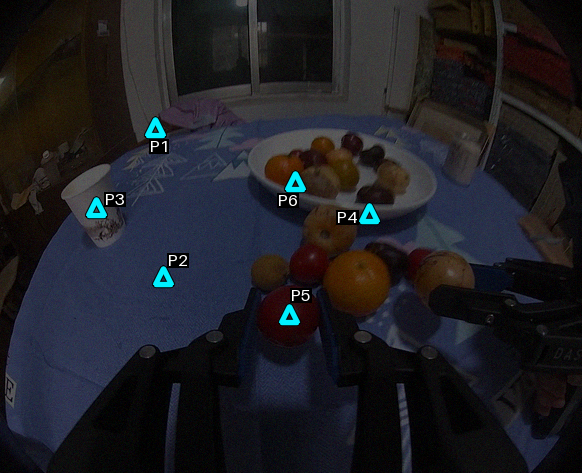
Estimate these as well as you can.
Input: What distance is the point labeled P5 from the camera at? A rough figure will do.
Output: ~0.10 m
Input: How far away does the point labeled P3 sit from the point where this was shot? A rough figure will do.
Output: ~0.18 m
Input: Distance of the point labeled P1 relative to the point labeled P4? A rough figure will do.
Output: ~1.44 m
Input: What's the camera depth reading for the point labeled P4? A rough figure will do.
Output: ~0.19 m
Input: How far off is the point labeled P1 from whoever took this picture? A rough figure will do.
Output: ~1.09 m
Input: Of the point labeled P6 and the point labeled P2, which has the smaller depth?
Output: the point labeled P2
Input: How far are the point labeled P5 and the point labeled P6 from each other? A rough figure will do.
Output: ~0.18 m
